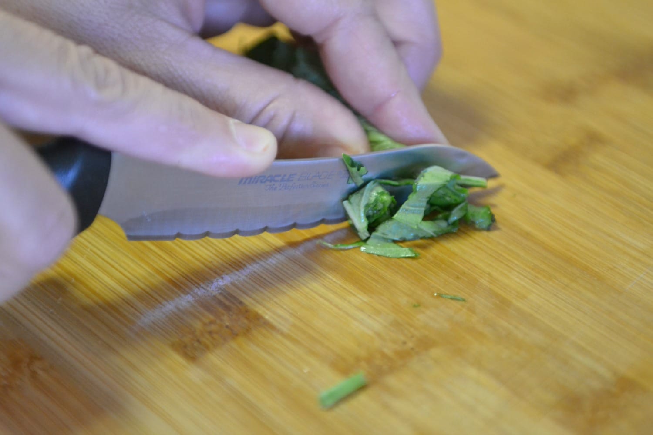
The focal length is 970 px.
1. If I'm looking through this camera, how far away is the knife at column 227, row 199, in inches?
I'd say 13.0 in.
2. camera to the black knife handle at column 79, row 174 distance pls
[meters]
0.288 m.
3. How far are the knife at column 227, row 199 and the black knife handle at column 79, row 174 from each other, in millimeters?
About 59 mm.
